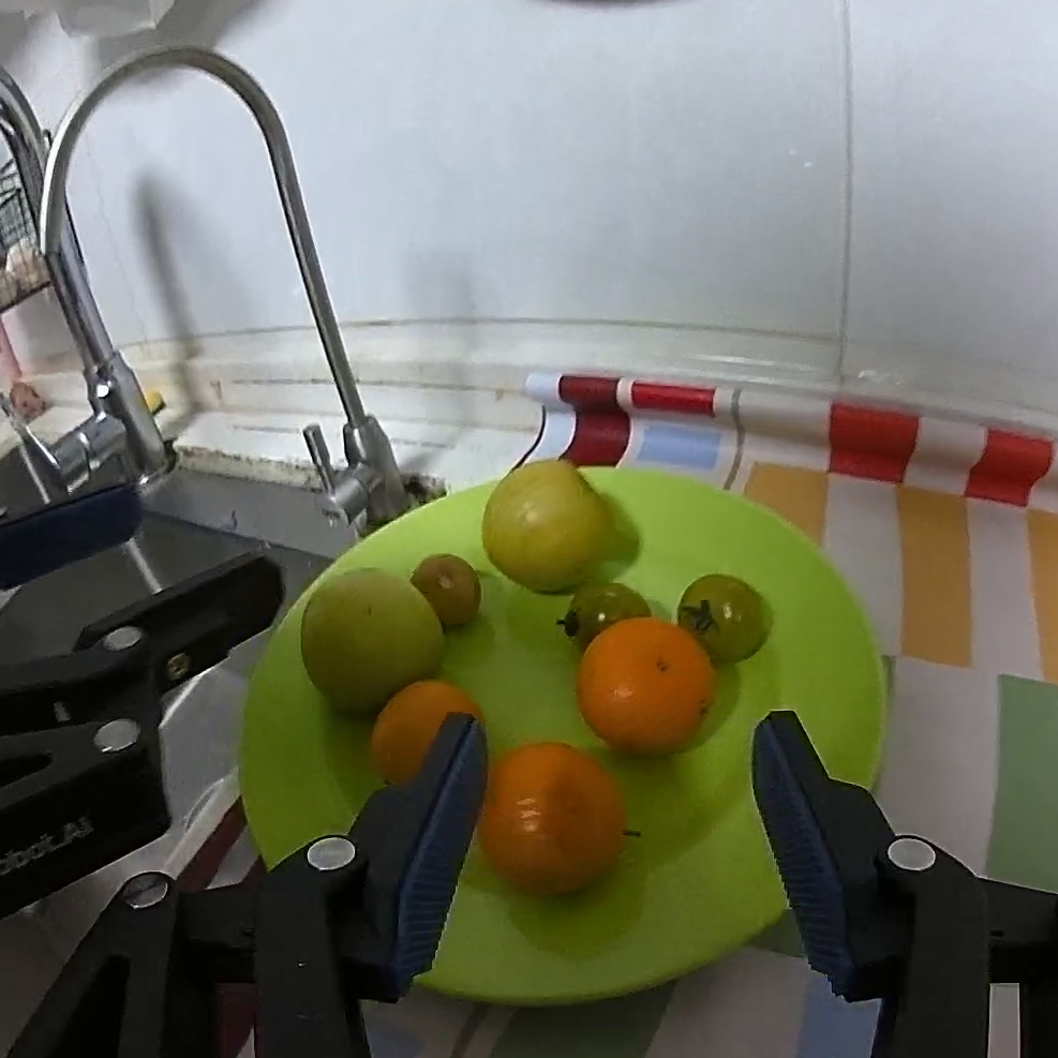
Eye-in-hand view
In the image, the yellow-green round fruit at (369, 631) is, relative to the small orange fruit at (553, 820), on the left.
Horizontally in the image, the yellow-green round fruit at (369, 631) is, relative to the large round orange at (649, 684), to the left.
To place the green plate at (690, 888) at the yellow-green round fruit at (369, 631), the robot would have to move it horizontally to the left in the image.
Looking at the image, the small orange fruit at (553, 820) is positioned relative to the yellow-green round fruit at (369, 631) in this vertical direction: down.
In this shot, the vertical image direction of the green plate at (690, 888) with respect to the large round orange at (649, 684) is down.
